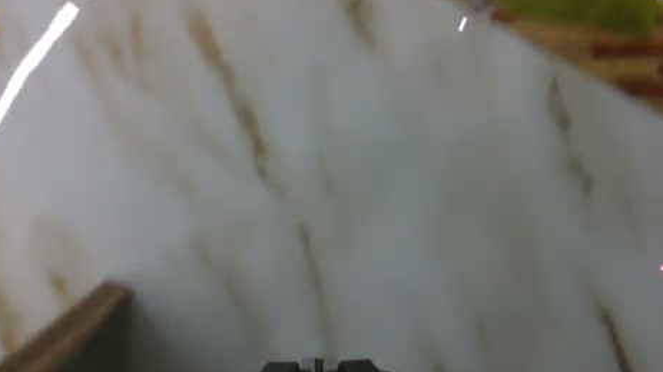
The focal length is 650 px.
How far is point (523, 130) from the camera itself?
378 millimetres

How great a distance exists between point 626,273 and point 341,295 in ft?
0.528

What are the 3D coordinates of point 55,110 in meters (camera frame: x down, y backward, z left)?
(-0.047, -0.407, 0.173)

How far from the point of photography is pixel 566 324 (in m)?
0.365

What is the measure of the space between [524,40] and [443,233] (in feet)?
0.406

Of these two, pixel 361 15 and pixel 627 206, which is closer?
pixel 627 206

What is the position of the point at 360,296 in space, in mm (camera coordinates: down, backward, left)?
(65, -377, -17)

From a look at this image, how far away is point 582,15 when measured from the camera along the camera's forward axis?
0.382 metres

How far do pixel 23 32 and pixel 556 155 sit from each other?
0.337 metres

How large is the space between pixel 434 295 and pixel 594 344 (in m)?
0.092

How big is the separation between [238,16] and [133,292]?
0.181 metres

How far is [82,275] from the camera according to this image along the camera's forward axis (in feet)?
1.295

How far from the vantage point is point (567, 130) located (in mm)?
376

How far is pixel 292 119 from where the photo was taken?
0.392m

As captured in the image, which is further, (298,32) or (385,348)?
(298,32)

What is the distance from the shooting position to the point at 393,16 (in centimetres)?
39.2

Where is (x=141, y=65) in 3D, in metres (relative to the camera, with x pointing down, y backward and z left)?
(-0.075, -0.405, 0.119)

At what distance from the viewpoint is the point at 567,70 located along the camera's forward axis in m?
0.379

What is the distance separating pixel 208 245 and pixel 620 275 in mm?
238

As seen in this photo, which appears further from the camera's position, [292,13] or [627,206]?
[292,13]

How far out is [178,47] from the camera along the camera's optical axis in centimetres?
40.3
